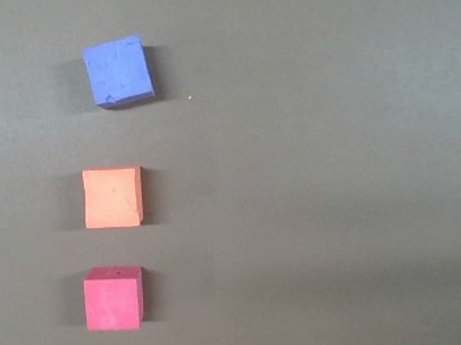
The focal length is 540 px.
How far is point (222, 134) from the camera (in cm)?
61.7
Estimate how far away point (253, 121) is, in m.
0.61
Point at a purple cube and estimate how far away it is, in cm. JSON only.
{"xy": [116, 62], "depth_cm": 55.2}
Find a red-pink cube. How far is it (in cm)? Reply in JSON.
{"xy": [112, 289], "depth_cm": 59.4}
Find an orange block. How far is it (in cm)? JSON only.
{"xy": [112, 188], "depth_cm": 57.4}
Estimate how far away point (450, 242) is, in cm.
62.6
